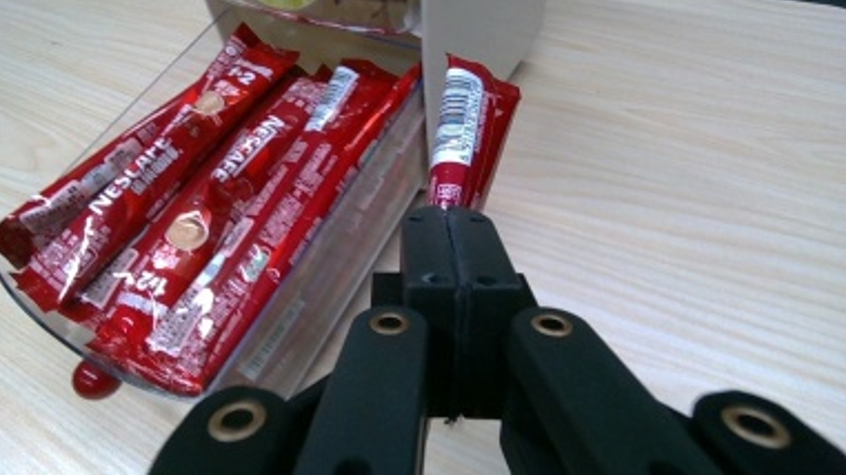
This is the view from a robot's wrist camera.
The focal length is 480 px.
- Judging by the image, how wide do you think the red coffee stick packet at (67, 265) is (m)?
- ~0.020 m.
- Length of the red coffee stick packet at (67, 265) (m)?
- ~0.146 m.
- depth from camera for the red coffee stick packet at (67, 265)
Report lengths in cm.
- ~17.5 cm.
